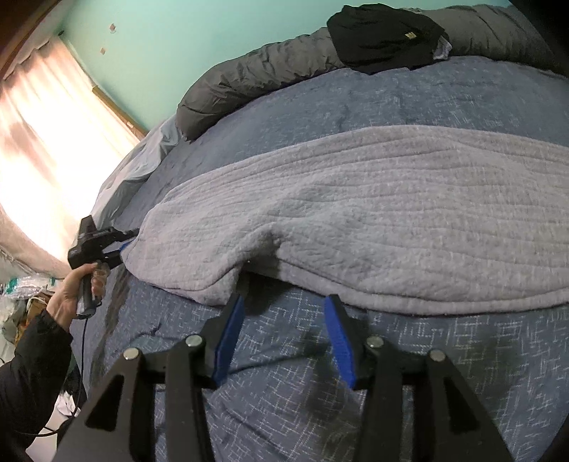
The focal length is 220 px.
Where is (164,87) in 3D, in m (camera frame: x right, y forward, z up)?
(-0.875, 1.126, 1.124)

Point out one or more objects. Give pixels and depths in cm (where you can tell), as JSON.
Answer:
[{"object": "grey garment", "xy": [373, 213], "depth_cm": 15.8}, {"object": "black garment", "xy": [384, 38]}, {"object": "blue bedspread", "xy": [408, 391], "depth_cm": 9.7}, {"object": "teal wall", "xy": [185, 38]}]

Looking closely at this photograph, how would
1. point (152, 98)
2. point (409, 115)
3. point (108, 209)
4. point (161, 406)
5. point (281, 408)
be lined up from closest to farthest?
point (281, 408), point (161, 406), point (409, 115), point (108, 209), point (152, 98)

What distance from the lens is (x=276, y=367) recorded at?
6.20 inches

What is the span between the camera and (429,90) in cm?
26.0

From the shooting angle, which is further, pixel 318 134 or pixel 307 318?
pixel 318 134

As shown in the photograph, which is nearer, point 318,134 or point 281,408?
point 281,408

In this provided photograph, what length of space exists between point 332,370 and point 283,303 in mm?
73

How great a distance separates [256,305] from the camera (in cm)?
19.9

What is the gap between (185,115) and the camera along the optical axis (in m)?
0.774

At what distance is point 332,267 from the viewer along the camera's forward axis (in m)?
0.147

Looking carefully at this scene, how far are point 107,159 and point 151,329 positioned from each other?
1914 millimetres

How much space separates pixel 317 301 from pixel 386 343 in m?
0.099

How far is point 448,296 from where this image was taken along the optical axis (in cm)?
10.4

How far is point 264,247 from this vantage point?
0.558 feet

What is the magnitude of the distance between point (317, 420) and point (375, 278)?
111 millimetres

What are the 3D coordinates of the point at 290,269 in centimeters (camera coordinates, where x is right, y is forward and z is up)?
(0.5, 17.2, -2.3)

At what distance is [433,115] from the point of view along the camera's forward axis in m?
0.219
